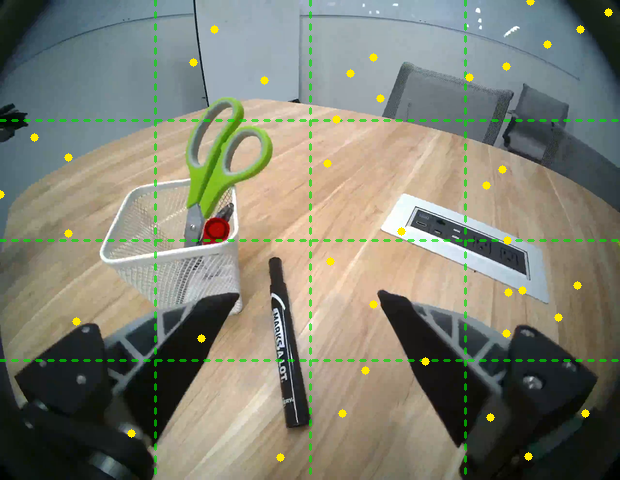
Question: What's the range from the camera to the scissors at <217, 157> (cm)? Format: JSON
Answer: {"result_cm": 19.6}

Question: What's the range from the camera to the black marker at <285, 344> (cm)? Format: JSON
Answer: {"result_cm": 19.3}

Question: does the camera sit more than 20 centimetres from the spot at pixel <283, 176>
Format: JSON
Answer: {"result": true}

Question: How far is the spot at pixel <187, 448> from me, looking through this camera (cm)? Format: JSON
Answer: {"result_cm": 14.2}

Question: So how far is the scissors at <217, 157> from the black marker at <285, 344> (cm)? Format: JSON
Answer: {"result_cm": 17.0}

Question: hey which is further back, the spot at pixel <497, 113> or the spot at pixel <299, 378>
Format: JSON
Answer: {"result": "spot at pixel <497, 113>"}

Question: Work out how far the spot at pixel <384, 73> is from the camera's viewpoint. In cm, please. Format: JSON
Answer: {"result_cm": 206.4}

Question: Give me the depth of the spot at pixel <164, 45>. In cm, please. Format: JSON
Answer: {"result_cm": 151.0}

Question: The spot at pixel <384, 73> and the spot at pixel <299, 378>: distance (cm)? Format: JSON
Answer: {"result_cm": 260.7}

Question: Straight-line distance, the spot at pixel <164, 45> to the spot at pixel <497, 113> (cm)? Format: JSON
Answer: {"result_cm": 221.2}

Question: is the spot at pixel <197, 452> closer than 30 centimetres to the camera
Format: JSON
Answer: {"result": true}

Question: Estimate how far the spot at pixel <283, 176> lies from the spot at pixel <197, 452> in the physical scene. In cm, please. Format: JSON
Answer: {"result_cm": 40.5}

